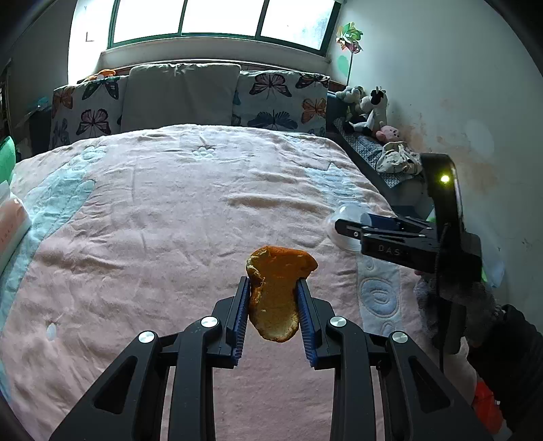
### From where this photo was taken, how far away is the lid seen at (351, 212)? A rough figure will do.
0.26 m

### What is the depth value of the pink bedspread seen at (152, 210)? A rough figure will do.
0.23 m

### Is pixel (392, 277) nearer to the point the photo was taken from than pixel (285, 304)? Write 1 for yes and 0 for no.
0

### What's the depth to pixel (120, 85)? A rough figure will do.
0.63 m

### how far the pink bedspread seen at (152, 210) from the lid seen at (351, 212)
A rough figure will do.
0.25 m

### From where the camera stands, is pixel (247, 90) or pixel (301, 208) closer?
pixel (301, 208)

